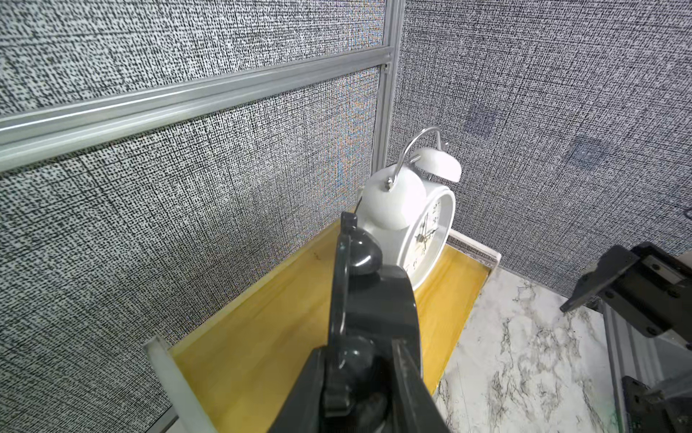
Where along the depth axis is point (542, 199), counting from the camera?
I'd say 0.635 m.
Need depth of point (180, 279) from the camera.
Roughly 0.411 m from the viewpoint.
Point (639, 273) — depth?
The depth is 0.234 m.
